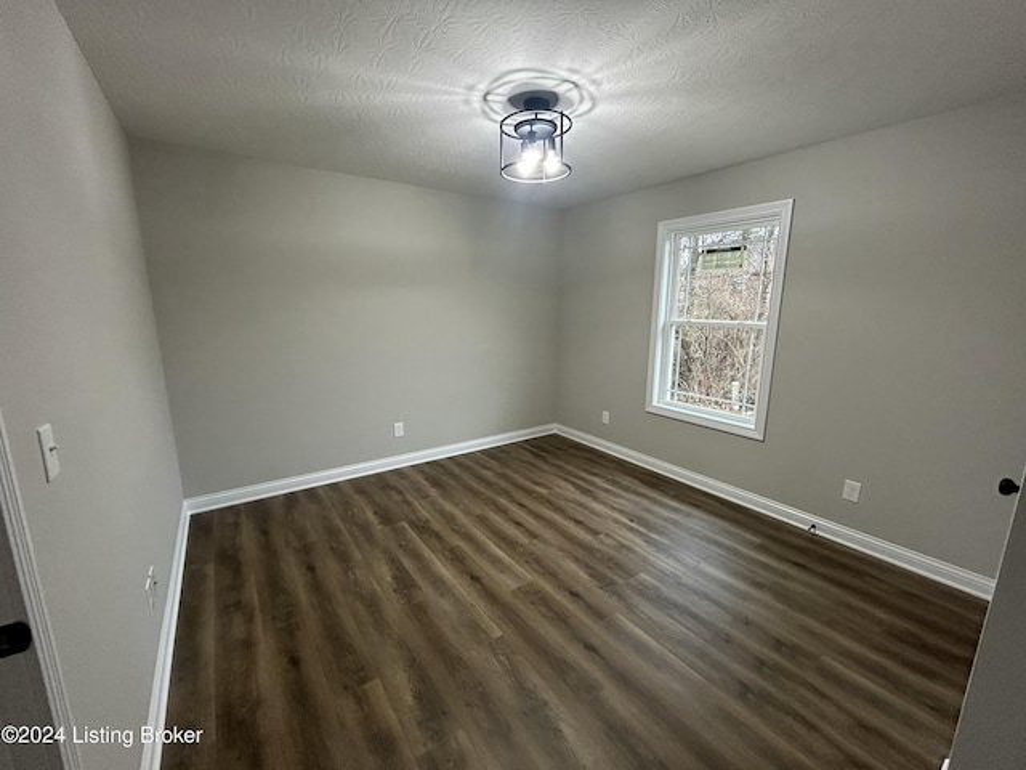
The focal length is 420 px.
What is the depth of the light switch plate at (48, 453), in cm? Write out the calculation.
Endpoints: (43, 424), (54, 480)
Physical size ≈ 12.2 cm
Size in pixels = √((54 - 43)² + (480 - 424)²) = 57 px
Depth = focal length · physical size / size in pixels = 420 · 12.2 / 57 = 89.9 cm
